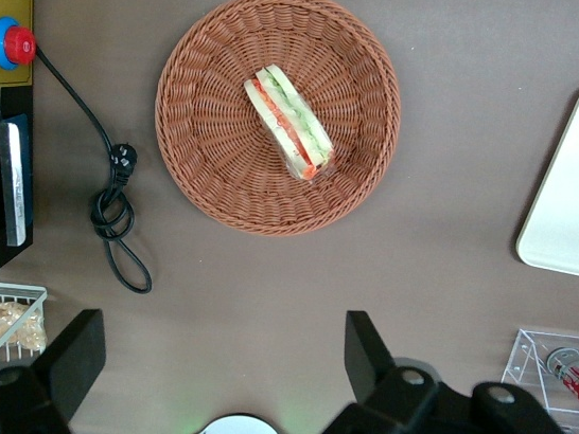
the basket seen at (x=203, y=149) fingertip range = 40 cm
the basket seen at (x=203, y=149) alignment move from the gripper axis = left: 6 cm / up: 4 cm
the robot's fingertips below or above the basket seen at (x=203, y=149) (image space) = below
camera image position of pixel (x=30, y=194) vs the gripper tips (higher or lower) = higher
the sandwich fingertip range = 32 cm
